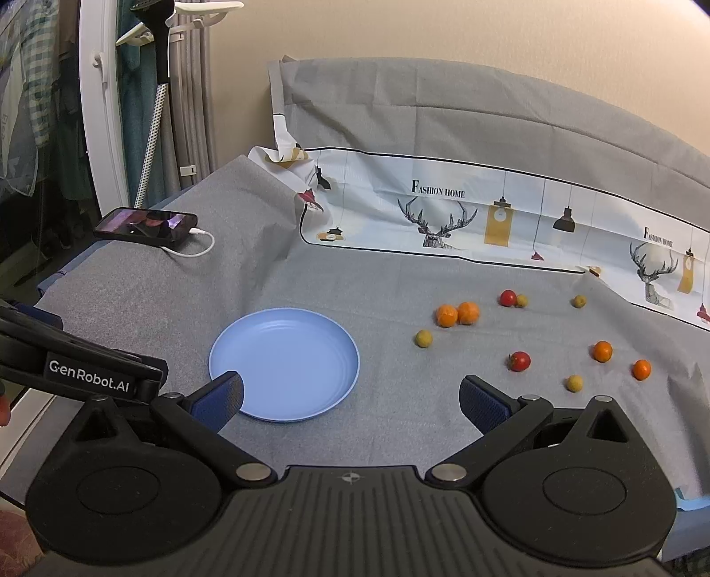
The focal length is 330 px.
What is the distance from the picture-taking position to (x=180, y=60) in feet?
2.101

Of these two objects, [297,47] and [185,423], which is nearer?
[185,423]

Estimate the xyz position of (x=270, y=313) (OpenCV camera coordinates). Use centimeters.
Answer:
(-12.6, 2.3, 50.0)

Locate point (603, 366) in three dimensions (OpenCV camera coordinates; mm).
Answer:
(443, 121, 456)

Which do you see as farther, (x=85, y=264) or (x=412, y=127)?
(x=412, y=127)

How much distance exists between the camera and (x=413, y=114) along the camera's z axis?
68.4 cm

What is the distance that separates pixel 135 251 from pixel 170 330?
0.405ft

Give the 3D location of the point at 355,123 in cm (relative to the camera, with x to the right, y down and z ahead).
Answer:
(0.6, -41.8, 71.8)

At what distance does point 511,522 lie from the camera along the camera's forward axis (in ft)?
0.132

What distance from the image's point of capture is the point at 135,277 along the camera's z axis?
356 millimetres

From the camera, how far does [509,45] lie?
62.5cm

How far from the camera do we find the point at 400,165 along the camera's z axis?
2.414ft

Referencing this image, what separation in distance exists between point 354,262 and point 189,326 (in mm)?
376

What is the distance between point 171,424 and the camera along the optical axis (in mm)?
71

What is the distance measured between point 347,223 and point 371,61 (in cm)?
42.4

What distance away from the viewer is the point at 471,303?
540 millimetres

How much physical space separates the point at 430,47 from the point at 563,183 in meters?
0.508

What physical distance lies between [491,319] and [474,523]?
1.836 feet

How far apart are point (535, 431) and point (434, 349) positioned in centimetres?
43.6

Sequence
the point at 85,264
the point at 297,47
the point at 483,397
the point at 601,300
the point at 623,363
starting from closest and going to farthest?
the point at 483,397, the point at 85,264, the point at 623,363, the point at 601,300, the point at 297,47

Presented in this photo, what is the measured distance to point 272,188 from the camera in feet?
1.957

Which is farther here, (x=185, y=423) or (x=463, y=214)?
(x=463, y=214)

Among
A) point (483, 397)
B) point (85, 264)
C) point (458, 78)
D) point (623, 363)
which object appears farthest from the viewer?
point (458, 78)
